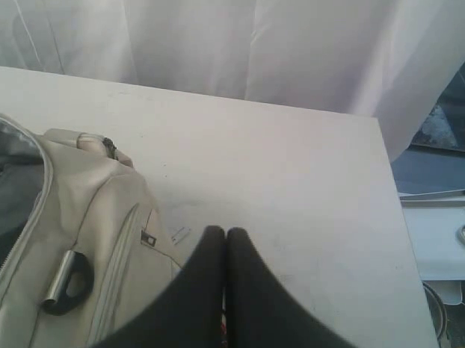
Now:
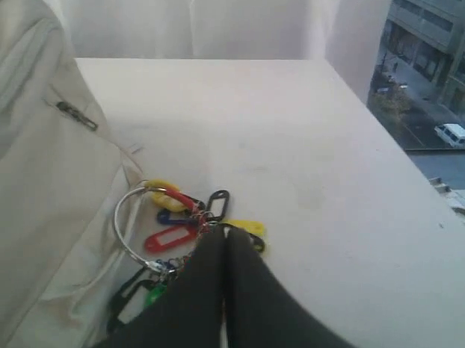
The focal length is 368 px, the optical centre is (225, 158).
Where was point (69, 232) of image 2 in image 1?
out of view
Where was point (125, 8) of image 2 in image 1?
[186, 37]
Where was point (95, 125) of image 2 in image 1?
[153, 240]
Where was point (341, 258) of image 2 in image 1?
out of view
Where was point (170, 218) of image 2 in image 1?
hidden
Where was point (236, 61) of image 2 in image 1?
[287, 107]
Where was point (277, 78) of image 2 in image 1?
[323, 141]
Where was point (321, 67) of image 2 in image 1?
[370, 129]
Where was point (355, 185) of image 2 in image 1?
[367, 313]
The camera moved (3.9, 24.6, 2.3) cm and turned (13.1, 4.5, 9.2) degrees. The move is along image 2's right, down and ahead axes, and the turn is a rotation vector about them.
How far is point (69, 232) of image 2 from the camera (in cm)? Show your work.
Match in image 1: out of view, so can't triangulate
Depth by eye ≈ 28.4 cm
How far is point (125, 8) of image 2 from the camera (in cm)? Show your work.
Match in image 1: (186, 37)
Lens distortion: small
Without the rotation = (186, 37) rotated by (-13.1, -4.5, -9.2) degrees = (147, 134)
Parallax in y = 134 - 8 = 126 px
Pixels from centre = 134 - 158 = -24 px
Depth = (focal length · move down - pixels from centre · move ahead) / parallax = (368 · 24.6 - (-24) · 2.3) / 126 = (9052.8 - (-55.2)) / 126 = 9108 / 126 = 72.3 cm
